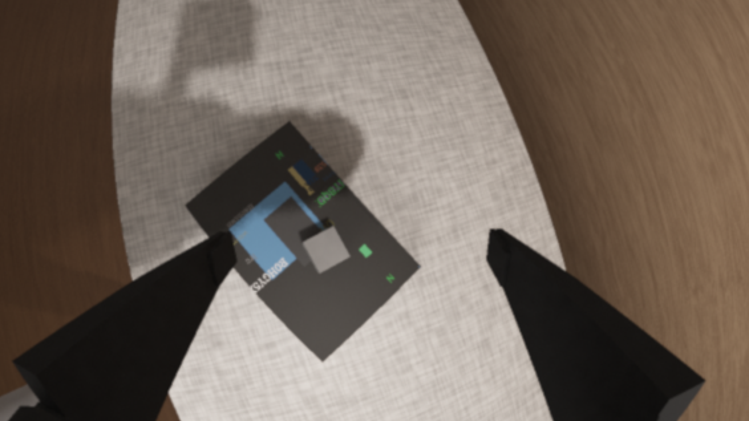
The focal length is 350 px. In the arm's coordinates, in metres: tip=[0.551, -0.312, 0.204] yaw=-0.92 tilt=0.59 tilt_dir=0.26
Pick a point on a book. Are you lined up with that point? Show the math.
Book: at (290, 213)
Where the gripper would land: (322, 257)
Error right in the image ≈ -0.032 m
Error up in the image ≈ 0.046 m
Image right, in the arm's axes = (cos(yaw), sin(yaw)) = (cos(-0.92), sin(-0.92)) = (0.606, -0.796)
Image up, in the arm's axes = (-sin(yaw), cos(yaw)) = (0.796, 0.606)
Move = error right · image right + error up · image up = -0.032 · (0.606, -0.796) + 0.046 · (0.796, 0.606) = (0.017, 0.053) m
Goal = tip + move = (0.551, -0.312) + (0.017, 0.053) = (0.568, -0.259) m
Distance to move = √(0.017² + 0.053²) = 0.056 m
Lined up (within 0.02 m)? 0.056 ≥ 0.02, so no
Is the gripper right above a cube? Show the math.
Cube: at (326, 250)
Where the gripper would land: (322, 257)
Error right in the image ≈ 0.003 m
Error up in the image ≈ 0.006 m
Image right, in the arm's axes = (cos(yaw), sin(yaw)) = (cos(-0.92), sin(-0.92)) = (0.606, -0.796)
Image up, in the arm's axes = (-sin(yaw), cos(yaw)) = (0.796, 0.606)
Move = error right · image right + error up · image up = 0.003 · (0.606, -0.796) + 0.006 · (0.796, 0.606) = (0.007, 0.001) m
Goal = tip + move = (0.551, -0.312) + (0.007, 0.001) = (0.558, -0.311) m
Distance to move = √(0.007² + 0.001²) = 0.007 m
Lined up (within 0.02 m)? 0.007 < 0.02, so yes
